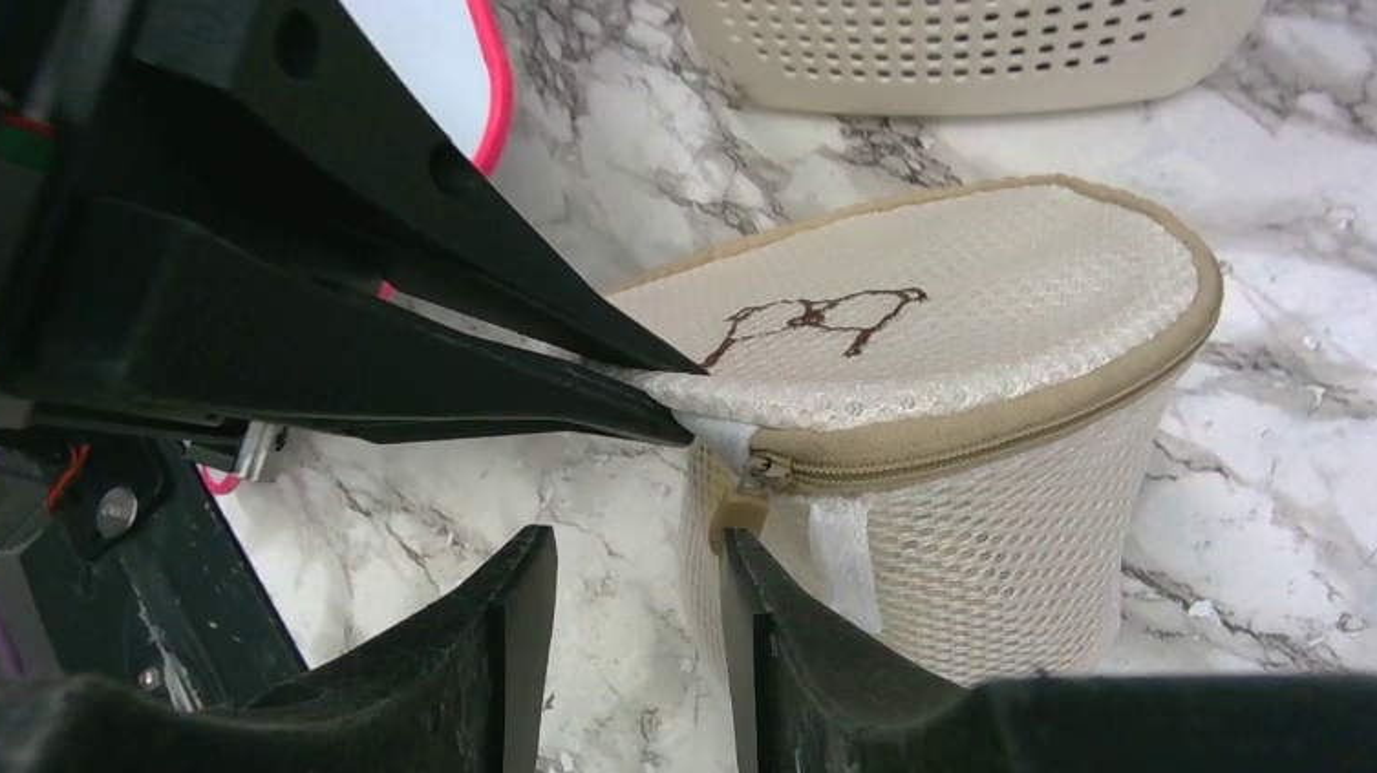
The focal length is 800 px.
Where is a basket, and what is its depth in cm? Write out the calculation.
Pixel: (827, 55)
Edge pixels: (710, 57), (1226, 57)
Apparent span = 1226 - 710 = 516 px
Actual span ≈ 20.8 cm
Distance = focal length · actual span / apparent span = 800 · 20.8 / 516 = 32.2 cm
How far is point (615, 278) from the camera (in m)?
0.394
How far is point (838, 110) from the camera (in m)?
0.368
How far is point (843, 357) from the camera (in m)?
0.174
